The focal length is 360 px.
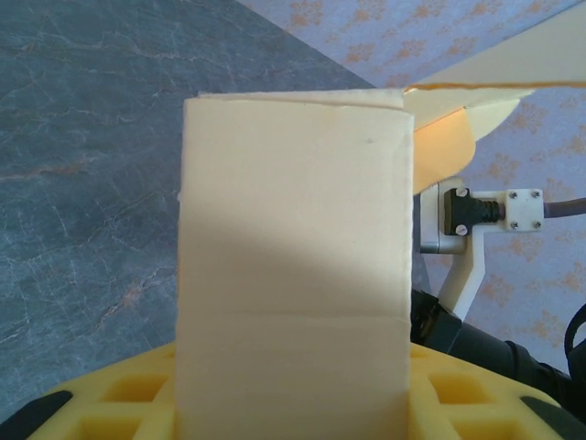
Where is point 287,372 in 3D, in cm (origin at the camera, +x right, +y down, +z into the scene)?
(0.0, 2.5, 6.0)

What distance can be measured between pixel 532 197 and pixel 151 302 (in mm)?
252

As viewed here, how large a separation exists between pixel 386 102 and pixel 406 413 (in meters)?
0.053

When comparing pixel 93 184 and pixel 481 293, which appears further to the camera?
pixel 481 293

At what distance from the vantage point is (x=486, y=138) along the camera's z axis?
2.178ft

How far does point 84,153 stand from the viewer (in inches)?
10.30

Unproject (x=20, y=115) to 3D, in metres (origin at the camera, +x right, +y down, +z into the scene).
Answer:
(-0.178, -0.070, 0.237)

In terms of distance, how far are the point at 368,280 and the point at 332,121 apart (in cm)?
2.7

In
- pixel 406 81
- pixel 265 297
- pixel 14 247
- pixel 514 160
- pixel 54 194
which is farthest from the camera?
pixel 406 81

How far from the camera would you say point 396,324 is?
0.061m

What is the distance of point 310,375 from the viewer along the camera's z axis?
0.199 ft

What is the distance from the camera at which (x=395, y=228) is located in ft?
0.199

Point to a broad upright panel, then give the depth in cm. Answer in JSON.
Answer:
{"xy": [293, 275], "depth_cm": 6.0}

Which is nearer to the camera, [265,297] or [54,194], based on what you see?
[265,297]

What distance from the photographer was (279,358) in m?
0.060

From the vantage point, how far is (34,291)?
8.59 inches

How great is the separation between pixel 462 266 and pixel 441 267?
554 millimetres

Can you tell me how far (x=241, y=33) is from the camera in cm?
43.6
